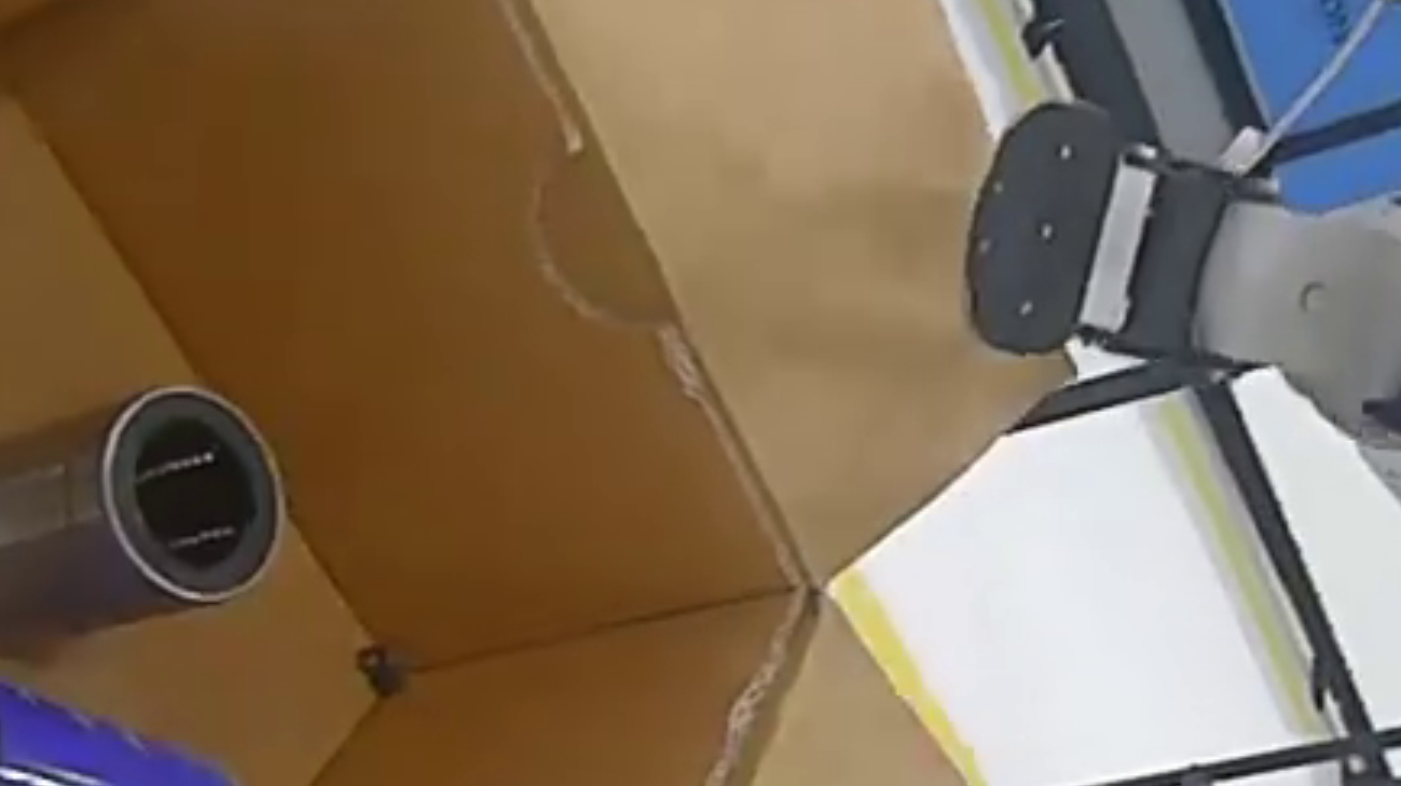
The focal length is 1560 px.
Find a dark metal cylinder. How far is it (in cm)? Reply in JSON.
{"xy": [127, 512], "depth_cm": 33.3}
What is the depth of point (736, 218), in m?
0.400
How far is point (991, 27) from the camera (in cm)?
312.4
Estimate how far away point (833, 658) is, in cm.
44.2
